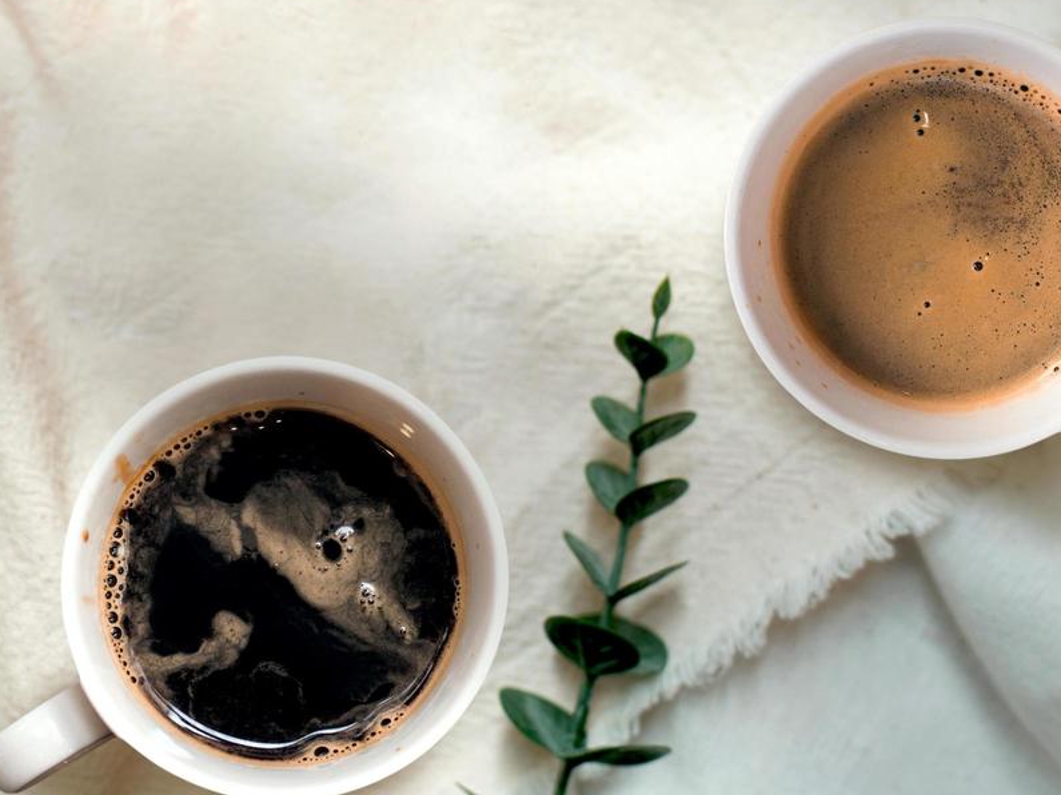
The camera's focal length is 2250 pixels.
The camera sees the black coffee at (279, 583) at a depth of 45 centimeters.
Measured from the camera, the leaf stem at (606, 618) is 44 centimeters away.
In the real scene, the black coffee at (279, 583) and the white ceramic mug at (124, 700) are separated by 4 centimeters, point to point.
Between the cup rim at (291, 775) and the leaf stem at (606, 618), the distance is 7 centimeters.
